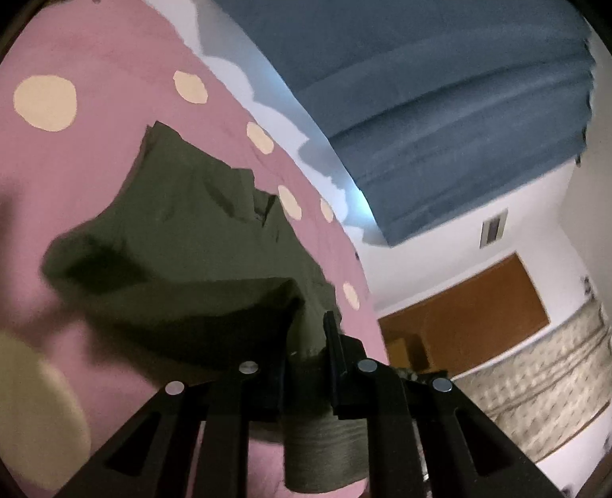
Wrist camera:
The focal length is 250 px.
| pixel of the brown board | (464, 310) |
| estimated depth of the surface at (478, 245) (meters) | 1.76 |
| blue curtain pixel | (425, 91) |
| closer to camera (the surface at (468, 202) vs the surface at (281, 252)) | surface at (281, 252) |
